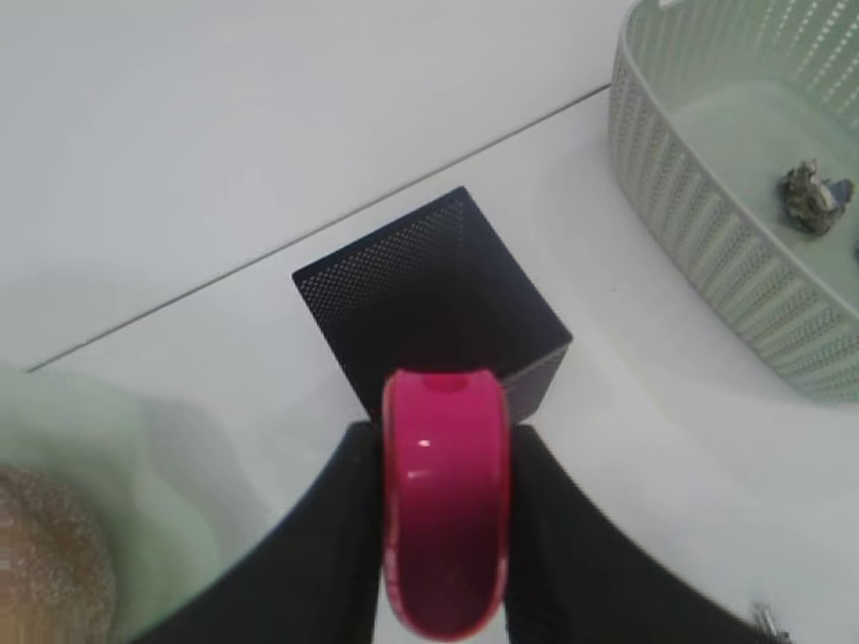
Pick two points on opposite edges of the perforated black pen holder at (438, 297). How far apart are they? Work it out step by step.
True size ≈ 6.9 cm
Edge pixels: (347, 380), (528, 279)
Apparent size = sqrt((528 - 347)^2 + (380 - 279)^2) = 207 px
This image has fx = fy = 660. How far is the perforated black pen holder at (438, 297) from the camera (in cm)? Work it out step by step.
Depth = focal length * true size / apparent size = 660 * 6.9 / 207 = 22.0 cm
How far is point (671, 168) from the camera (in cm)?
28.1
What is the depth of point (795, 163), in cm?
36.2
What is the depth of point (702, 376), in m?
0.322
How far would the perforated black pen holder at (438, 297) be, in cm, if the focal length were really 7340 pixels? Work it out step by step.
Depth = focal length * true size / apparent size = 7340 * 6.9 / 207 = 244.7 cm
